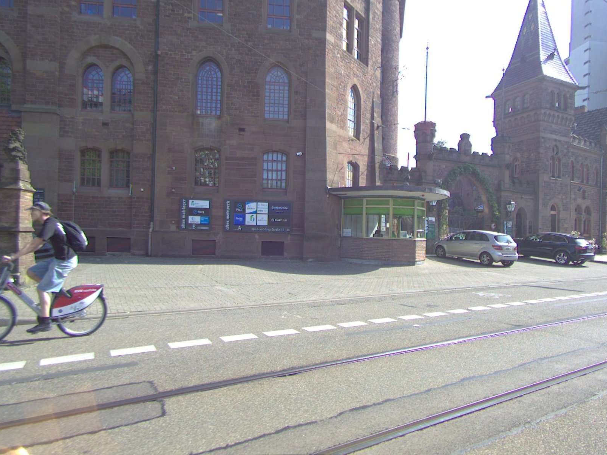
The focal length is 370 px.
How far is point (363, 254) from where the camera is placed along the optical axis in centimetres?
1632

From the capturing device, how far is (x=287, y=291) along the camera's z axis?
371 inches

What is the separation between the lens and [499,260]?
19.0m

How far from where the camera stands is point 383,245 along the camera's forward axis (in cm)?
1604

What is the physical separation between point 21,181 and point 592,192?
37.1 meters

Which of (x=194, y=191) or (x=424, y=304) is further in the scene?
(x=194, y=191)

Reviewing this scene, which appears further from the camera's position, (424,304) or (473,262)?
(473,262)

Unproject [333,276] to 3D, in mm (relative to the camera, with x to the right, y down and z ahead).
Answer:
(962, 1549, 12176)

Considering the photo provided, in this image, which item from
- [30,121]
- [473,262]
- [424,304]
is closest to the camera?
[424,304]

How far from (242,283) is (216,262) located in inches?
173

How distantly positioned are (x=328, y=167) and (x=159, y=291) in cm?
1020

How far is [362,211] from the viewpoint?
53.7 ft

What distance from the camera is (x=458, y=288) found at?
1072 cm

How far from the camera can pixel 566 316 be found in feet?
23.2

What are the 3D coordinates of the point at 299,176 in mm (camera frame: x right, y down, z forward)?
(-203, -2176, 16732)

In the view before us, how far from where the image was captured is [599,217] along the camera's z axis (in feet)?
100

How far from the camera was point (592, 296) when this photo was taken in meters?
9.81

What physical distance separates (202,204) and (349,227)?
22.7 ft

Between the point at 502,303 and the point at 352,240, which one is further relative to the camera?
the point at 352,240

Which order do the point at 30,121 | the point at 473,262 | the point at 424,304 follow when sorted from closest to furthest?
the point at 424,304 < the point at 30,121 < the point at 473,262

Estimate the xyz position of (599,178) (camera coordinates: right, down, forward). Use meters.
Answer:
(23.91, -3.81, 30.70)

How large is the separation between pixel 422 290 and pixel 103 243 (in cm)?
802

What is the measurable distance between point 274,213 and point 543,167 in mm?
21062
